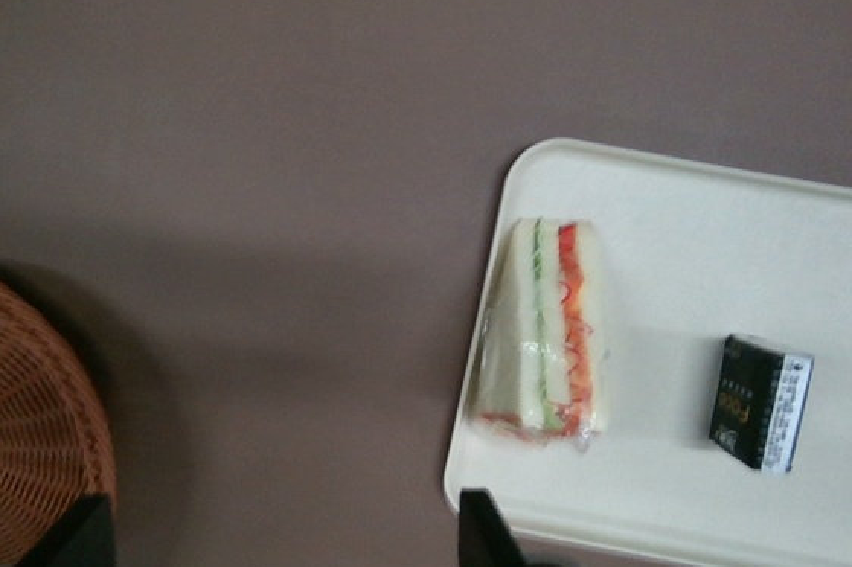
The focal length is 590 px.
Looking at the frame, which way is the dark box at (765, 378) from the tray at (715, 250), up or down?
down

The camera is staying still. Which way should the dark box at (765, 378) move so it's centred from side to side in the photo?
left

If we moved the tray at (715, 250) instead of the camera, which way sideways would it need to go to be horizontally centred in the photo?
left

